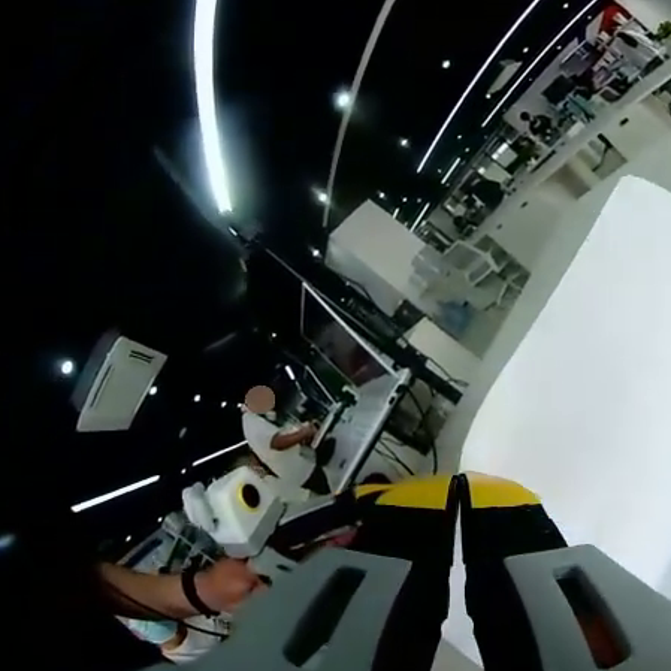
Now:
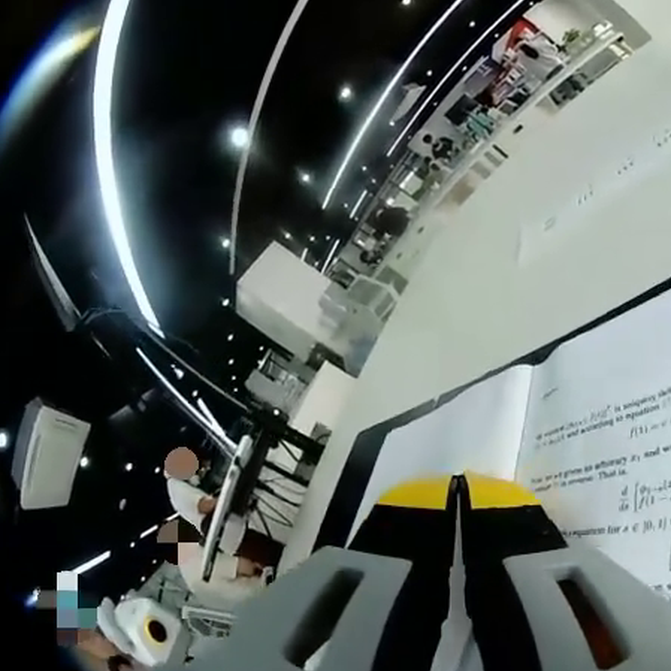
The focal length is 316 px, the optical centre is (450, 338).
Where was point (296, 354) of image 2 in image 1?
[382, 309]
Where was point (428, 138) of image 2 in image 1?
[525, 115]
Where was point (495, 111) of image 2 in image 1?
[597, 97]
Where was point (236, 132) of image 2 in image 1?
[338, 93]
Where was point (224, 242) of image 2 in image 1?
[321, 196]
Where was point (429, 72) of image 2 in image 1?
[525, 49]
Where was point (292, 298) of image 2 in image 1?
[383, 255]
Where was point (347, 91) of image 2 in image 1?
[447, 63]
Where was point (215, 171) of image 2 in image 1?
[316, 128]
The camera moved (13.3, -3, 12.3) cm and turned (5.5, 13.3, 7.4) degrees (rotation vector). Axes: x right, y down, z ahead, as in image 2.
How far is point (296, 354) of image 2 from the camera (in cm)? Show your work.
Match in image 1: (382, 309)
Lens distortion: too large to triangulate
Depth ≈ 433.9 cm
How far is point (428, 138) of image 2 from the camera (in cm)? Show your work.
Match in image 1: (525, 115)
Lens distortion: too large to triangulate
Depth ≈ 472.4 cm
